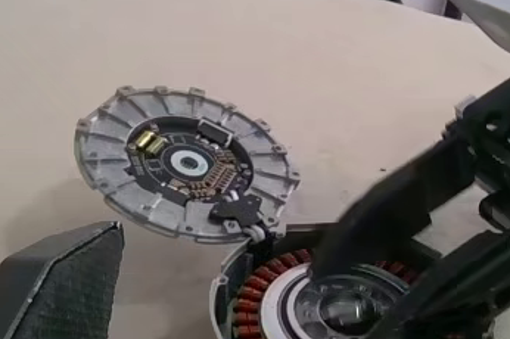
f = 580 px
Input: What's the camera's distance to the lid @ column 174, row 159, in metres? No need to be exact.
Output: Close to 0.23 m.
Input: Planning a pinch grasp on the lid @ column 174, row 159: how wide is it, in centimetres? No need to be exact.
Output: It's about 9 cm across.
